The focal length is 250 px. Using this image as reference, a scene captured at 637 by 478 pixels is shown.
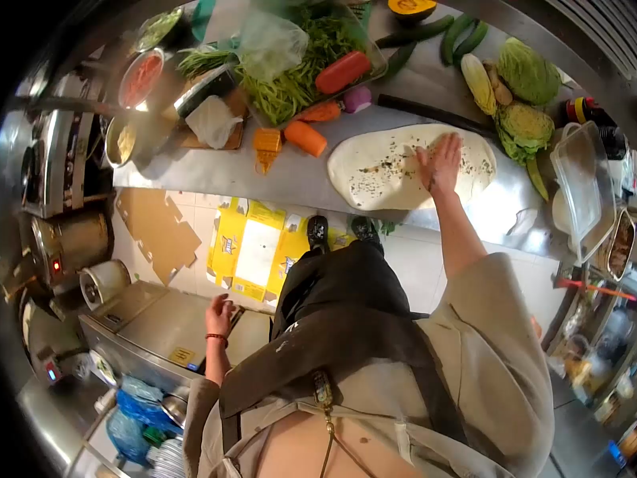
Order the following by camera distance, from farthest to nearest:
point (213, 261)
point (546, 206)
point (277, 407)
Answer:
point (213, 261), point (546, 206), point (277, 407)

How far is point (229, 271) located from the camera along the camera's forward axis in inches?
63.80

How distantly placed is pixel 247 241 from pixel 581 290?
301.3 centimetres

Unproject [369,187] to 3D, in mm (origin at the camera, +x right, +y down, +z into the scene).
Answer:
(112, -117, 539)

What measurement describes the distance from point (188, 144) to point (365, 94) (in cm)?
45.7

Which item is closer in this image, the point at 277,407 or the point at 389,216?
the point at 277,407

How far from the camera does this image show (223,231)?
60.97 inches

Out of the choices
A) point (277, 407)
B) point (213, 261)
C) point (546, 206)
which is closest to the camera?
point (277, 407)

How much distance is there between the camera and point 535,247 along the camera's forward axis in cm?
54.4

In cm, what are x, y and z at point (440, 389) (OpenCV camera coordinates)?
(9.8, 12.6, 15.8)

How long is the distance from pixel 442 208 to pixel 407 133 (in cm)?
20.1

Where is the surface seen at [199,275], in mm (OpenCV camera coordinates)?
(-913, 257, 1693)

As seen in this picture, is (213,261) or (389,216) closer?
(389,216)

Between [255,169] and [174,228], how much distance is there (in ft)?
4.518

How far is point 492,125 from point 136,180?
1051mm

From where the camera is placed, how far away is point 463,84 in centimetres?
46.2

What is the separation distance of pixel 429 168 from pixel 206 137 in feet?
1.666

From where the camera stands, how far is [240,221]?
1.506 meters

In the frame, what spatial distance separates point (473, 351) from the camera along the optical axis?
0.574ft

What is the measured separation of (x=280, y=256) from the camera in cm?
154.5

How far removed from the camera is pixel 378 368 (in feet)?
0.611

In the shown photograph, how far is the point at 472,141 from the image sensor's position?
0.484m
